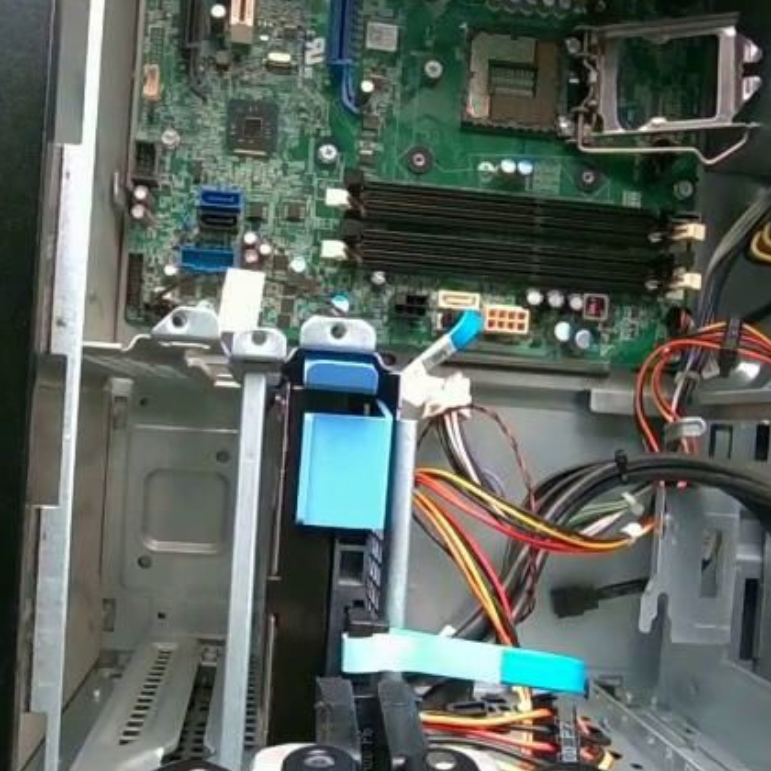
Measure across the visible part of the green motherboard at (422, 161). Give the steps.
True span ≈ 24.3 cm
Endpoints: (136, 145), (698, 177)
Span in the image = √((698 - 136)² + (177 - 145)²) = 563 px
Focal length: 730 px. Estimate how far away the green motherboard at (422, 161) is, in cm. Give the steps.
Depth = focal length × true span / span in the image = 730 × 24.3 / 563 = 31.5 cm
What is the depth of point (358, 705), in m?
0.148
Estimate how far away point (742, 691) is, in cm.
27.0
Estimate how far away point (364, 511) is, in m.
0.169
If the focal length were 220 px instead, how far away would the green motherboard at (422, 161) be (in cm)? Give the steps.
Depth = focal length × true span / span in the image = 220 × 24.3 / 563 = 9.5 cm
